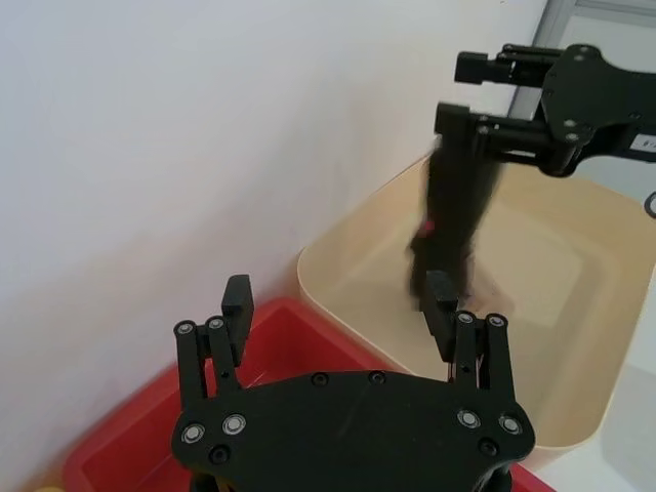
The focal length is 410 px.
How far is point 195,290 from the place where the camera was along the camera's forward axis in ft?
0.84

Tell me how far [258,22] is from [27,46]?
11.1cm

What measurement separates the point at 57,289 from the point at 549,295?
451mm

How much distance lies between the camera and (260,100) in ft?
0.78

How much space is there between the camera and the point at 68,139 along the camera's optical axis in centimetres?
15.9

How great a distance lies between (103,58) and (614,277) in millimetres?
522

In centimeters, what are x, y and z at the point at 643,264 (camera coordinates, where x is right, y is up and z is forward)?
(34.1, -1.9, 43.0)

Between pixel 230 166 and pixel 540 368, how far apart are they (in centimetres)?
32.5

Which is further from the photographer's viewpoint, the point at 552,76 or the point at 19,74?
the point at 552,76

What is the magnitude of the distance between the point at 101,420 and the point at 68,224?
129 mm

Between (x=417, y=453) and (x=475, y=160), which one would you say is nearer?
(x=417, y=453)

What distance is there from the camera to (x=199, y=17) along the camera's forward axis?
0.18m

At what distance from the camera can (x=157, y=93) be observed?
0.18 meters

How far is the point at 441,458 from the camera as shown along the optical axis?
0.286 feet

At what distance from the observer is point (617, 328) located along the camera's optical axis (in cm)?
35.2

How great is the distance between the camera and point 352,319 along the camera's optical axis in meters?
0.41

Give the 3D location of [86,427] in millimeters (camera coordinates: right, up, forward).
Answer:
(-137, -103, 228)

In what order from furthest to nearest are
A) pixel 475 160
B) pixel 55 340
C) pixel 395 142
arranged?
1. pixel 395 142
2. pixel 475 160
3. pixel 55 340

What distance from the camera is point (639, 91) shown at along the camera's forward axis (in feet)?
0.65

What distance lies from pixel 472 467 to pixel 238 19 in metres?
0.21

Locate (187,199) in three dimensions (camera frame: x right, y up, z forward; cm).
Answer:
(-7.7, 2.7, 22.2)

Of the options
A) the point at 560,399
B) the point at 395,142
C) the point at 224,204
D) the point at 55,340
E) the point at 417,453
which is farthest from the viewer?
the point at 395,142

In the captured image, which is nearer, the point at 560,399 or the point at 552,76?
the point at 552,76
